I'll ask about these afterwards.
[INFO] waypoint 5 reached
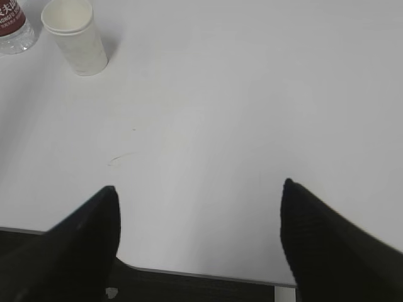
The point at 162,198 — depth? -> 35 centimeters
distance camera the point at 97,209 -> 10 centimeters
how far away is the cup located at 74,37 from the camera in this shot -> 39 centimeters
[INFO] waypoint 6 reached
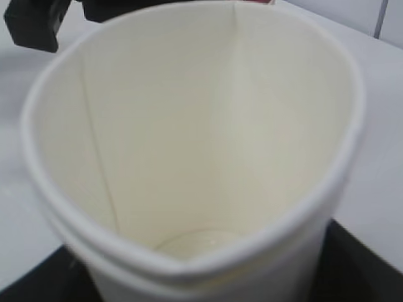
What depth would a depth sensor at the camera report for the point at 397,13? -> 42 centimeters
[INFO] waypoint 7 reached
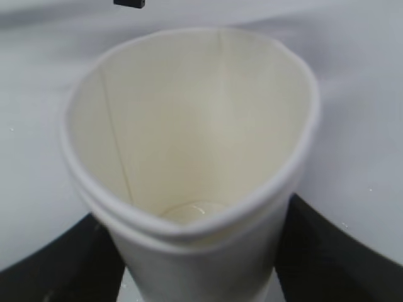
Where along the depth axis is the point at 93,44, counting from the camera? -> 33 centimeters
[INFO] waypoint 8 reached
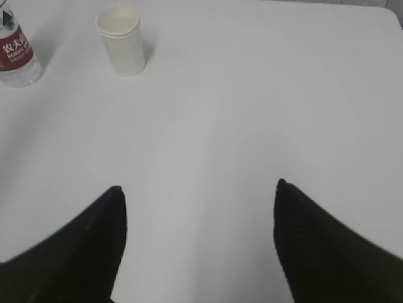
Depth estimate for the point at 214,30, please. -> 61 centimeters
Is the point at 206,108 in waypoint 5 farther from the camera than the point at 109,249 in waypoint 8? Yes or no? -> yes
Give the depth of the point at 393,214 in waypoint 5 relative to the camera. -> 34 centimeters
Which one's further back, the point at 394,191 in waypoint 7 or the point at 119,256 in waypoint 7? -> the point at 394,191 in waypoint 7
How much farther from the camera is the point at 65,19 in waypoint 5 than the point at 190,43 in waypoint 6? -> 32 centimeters
